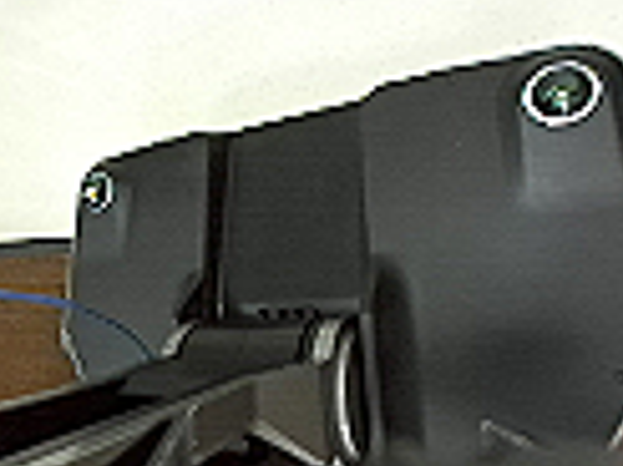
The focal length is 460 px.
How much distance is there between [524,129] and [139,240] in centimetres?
44.1

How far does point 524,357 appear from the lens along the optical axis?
0.392 meters

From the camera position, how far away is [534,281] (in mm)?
401

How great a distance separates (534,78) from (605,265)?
16.9 cm

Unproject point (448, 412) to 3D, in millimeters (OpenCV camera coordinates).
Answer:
(114, 152, 398)

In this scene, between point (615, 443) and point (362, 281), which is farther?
point (362, 281)

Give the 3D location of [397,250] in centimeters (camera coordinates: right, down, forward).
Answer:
(7.9, 1.7, 43.6)

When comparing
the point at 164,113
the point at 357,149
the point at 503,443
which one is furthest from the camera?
the point at 164,113

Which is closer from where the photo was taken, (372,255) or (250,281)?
(372,255)

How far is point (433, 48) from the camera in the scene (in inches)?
28.98

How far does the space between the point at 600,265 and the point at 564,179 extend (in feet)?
0.247

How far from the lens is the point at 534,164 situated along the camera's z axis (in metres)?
0.415

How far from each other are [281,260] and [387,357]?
6.40 inches

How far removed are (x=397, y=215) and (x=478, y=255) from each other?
0.079m

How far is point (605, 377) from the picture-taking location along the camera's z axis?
1.216 ft

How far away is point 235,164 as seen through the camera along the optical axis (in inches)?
22.82

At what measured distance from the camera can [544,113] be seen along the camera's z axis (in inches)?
16.22

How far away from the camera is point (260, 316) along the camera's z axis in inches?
20.03

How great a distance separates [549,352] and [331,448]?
0.191m

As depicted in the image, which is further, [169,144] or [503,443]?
[169,144]

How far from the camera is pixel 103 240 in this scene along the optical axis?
58.8 cm

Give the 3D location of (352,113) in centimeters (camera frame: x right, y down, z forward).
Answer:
(4.5, -13.7, 53.2)

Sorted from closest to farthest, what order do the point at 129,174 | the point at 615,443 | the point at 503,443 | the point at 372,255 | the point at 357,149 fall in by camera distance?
the point at 503,443 < the point at 615,443 < the point at 372,255 < the point at 357,149 < the point at 129,174
